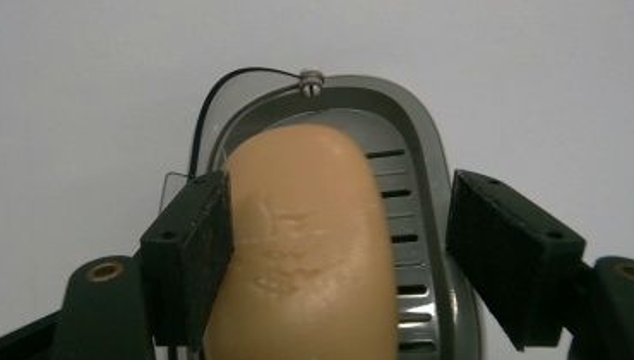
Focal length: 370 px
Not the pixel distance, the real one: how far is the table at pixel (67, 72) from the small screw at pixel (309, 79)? 14.3 centimeters
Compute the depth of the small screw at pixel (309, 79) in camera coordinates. 13.7 centimeters
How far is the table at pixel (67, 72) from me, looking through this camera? 19.2 centimeters
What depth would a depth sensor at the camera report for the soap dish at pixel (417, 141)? 12.8 centimeters
